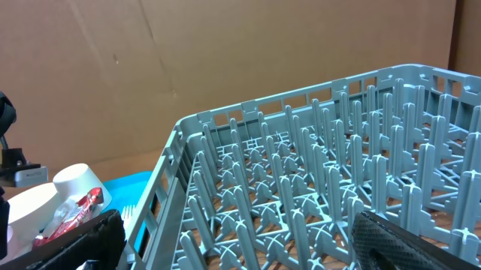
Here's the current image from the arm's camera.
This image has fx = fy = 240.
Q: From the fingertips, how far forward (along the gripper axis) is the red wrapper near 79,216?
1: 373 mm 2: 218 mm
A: 2
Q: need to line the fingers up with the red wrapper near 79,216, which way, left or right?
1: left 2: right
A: 1
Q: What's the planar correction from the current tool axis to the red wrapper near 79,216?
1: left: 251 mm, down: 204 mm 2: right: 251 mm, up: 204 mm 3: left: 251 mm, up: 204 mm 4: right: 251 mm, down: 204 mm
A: 1
